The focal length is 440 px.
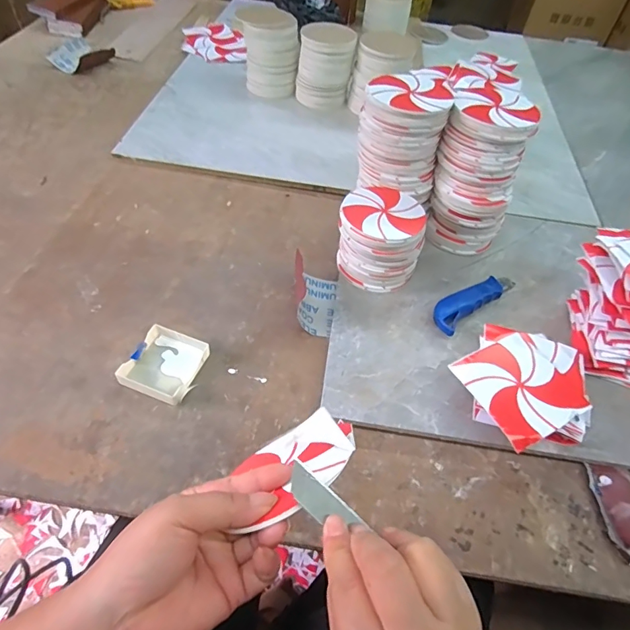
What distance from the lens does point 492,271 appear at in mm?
599

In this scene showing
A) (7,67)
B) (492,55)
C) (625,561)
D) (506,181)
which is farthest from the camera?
(492,55)

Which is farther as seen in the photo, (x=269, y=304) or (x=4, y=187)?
(x=4, y=187)

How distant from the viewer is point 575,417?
429 mm

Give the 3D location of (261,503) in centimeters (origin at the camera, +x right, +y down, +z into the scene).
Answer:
(-3.0, 10.6, 24.7)

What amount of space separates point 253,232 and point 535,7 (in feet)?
8.239

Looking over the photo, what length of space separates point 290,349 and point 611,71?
1.121 m

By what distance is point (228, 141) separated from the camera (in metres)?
0.752

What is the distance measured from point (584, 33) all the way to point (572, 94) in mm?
1797

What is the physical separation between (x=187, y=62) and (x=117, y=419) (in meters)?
0.811

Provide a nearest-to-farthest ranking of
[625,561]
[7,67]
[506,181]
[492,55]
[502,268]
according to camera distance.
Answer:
1. [625,561]
2. [506,181]
3. [502,268]
4. [7,67]
5. [492,55]

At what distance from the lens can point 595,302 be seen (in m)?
0.487

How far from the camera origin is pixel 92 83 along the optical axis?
0.853m

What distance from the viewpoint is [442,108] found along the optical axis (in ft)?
1.628

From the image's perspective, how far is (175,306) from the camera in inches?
21.15

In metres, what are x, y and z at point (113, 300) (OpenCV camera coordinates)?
(-0.245, -0.017, 0.533)

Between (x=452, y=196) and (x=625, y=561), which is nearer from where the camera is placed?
(x=625, y=561)

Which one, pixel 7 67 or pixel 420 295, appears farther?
pixel 7 67

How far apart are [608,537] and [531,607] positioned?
591 millimetres

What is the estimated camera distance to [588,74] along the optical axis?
104.1 cm

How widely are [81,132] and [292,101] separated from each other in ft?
1.284

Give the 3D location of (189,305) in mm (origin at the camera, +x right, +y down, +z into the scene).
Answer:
(-156, -12, 542)

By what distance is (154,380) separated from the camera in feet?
1.540
